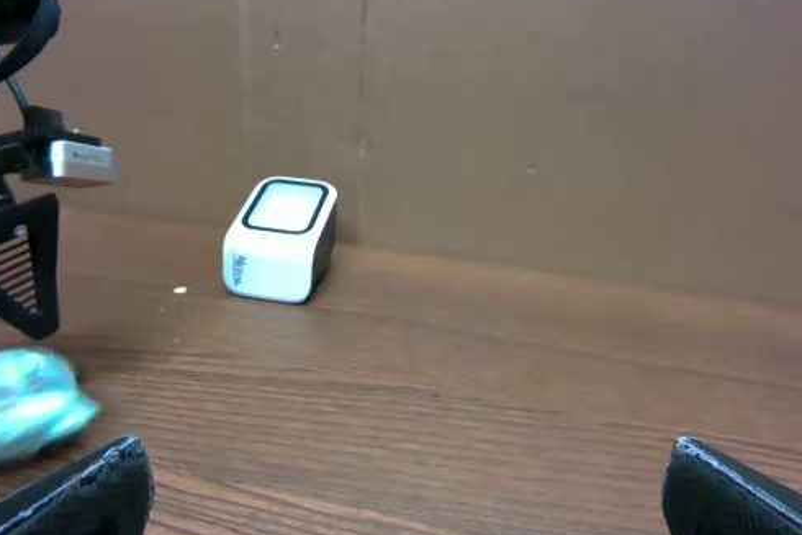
Is the spot near (280, 242) left or right of the gripper, and by how much, in m? Just the number. Use signs: + is right.
Answer: -0.119
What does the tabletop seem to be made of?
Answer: Wood or wood-look laminate
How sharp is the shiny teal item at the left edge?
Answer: Blurry
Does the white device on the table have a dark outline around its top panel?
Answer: Yes, a dark rounded outline frames its top panel.
sideways move needed to align with the packet near (5, 408), in m? Just the number. Positive means right.
Answer: -0.237
